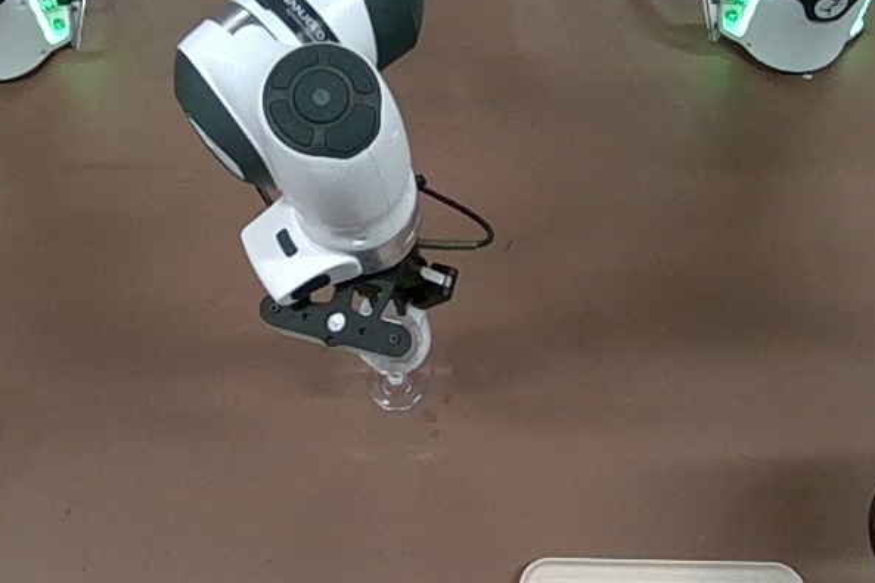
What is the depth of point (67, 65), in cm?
130.2
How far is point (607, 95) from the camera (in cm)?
127.4
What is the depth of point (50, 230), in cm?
122.4
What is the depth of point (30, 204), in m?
1.238
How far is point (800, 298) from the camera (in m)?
1.166
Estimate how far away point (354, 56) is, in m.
0.558
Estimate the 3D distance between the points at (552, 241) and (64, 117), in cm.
65.9
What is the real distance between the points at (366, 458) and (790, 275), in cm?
55.9
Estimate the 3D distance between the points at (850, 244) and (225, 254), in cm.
76.8
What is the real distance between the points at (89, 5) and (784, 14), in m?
0.915
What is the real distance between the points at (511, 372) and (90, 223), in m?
0.559
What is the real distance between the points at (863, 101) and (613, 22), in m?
0.339
